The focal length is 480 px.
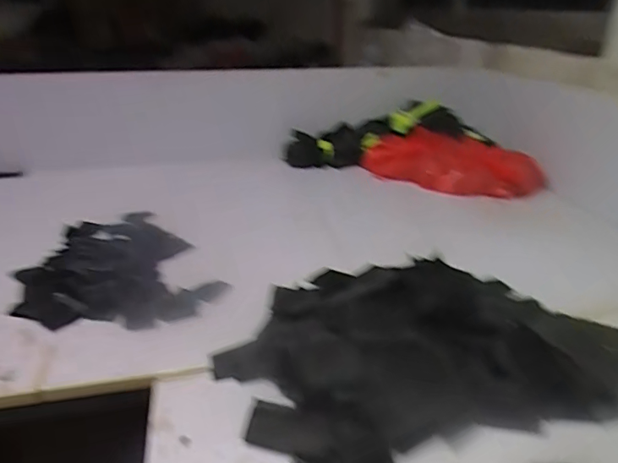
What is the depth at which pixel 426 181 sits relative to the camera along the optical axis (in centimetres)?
122.6

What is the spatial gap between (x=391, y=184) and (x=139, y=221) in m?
0.614

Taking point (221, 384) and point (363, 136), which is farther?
point (363, 136)

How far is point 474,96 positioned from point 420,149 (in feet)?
1.226

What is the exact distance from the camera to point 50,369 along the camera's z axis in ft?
1.928

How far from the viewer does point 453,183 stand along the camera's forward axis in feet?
3.705

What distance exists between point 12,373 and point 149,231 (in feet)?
1.389

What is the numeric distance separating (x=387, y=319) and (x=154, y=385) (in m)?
0.286

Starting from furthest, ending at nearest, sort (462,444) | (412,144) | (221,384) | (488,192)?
(412,144), (488,192), (221,384), (462,444)

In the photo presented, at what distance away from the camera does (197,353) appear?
61.0cm

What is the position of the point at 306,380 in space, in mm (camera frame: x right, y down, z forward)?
(-3, 154, 497)

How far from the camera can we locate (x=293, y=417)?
0.481m

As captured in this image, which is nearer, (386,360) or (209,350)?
(386,360)

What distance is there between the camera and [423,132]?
124.9cm

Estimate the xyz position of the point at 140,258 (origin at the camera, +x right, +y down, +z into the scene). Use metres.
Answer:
(-0.289, 0.047, 0.827)

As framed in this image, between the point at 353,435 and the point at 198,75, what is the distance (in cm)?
113.7

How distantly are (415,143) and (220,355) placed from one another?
83.1 centimetres

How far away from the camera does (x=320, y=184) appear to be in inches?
53.79

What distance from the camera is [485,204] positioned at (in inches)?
43.53

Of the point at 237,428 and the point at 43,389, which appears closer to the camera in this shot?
the point at 237,428

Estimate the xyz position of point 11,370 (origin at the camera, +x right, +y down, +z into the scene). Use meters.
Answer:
(-0.364, 0.170, 0.589)

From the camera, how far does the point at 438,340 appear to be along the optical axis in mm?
550

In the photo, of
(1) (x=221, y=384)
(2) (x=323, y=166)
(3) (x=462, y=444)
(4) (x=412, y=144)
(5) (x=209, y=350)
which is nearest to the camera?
(3) (x=462, y=444)
